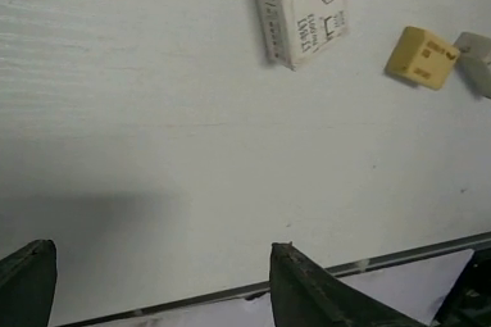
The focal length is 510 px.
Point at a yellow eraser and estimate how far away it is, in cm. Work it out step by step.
Location: (423, 59)
Opposite edges: (412, 81), (435, 34)
Span in pixels = √((435 − 412)² + (81 − 34)²) = 52 px
Real span ≈ 2.3 cm
Depth = focal length × real span / span in pixels = 510 × 2.3 / 52 = 22.6 cm
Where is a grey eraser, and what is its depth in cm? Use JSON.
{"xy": [486, 66], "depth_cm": 25.3}
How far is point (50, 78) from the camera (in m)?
0.165
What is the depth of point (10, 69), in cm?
15.8
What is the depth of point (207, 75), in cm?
19.5
